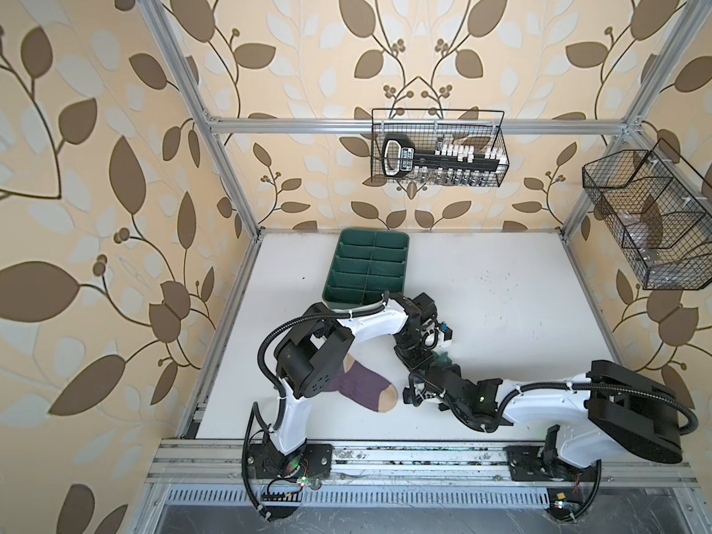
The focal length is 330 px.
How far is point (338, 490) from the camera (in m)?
0.720
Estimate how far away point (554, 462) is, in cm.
65.0
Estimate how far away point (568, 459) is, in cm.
61.4
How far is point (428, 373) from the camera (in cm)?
84.1
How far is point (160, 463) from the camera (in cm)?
76.1
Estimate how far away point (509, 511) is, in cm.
69.5
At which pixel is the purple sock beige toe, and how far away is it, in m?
(364, 385), 0.860 m
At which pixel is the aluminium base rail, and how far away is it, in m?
(168, 462), 0.763 m
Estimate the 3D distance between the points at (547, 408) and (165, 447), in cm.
85.9
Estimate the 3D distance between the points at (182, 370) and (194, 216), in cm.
41.2
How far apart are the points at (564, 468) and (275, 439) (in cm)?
56.3
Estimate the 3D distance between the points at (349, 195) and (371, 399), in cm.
66.5
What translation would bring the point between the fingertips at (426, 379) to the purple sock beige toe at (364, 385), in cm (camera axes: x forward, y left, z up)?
0.3, 16.1, -1.8
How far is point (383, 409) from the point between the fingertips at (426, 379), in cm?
13.2
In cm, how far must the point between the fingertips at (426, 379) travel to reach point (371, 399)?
14.9
